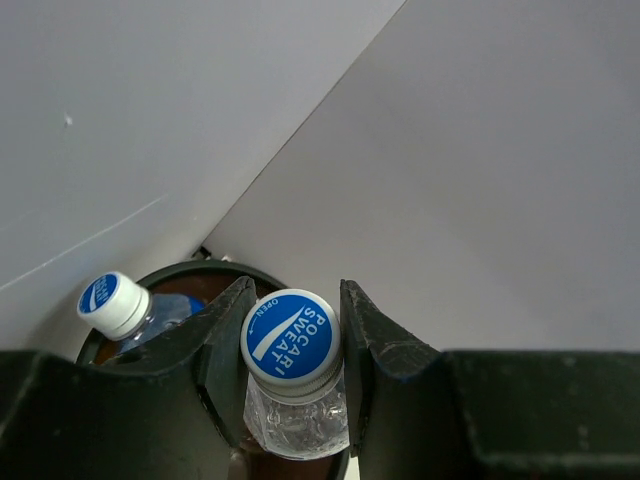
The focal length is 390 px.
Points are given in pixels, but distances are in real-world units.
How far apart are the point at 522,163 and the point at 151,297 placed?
359mm

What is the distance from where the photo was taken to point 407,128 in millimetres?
411

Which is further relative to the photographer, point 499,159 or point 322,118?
point 322,118

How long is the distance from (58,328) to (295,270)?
0.348 m

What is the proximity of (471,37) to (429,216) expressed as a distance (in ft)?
0.609

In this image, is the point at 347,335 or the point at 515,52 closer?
the point at 347,335

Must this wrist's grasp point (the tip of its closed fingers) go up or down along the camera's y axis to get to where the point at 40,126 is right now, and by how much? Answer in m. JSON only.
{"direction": "up", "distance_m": 0.045}

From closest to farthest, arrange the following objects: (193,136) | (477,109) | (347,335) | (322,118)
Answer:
(347,335), (193,136), (477,109), (322,118)

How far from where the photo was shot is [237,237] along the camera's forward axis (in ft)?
1.924

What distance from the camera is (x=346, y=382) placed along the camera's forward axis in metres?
0.119

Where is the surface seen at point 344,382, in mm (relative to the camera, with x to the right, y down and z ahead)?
(10, 44, 124)

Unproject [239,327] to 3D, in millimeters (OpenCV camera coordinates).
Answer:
(-21, 24, 114)

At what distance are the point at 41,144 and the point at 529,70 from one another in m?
0.383

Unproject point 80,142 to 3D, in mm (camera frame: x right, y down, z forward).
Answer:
(-68, -30, 114)

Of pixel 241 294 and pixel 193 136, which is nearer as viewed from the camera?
pixel 241 294

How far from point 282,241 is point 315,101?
212 mm

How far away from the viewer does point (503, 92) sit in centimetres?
36.2

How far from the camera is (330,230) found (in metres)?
0.516

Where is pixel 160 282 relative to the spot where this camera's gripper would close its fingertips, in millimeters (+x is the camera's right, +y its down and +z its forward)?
(-98, 10, 118)

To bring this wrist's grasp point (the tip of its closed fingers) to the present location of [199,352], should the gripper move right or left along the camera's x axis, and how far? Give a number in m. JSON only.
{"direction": "left", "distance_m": 0.018}

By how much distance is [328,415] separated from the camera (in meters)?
0.134

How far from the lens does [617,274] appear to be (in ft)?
1.338

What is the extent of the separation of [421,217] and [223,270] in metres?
0.254

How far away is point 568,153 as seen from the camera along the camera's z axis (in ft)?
1.208

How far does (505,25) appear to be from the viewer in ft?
1.102

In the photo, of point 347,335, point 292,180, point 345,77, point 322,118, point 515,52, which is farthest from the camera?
point 292,180

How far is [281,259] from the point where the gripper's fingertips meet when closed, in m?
0.430
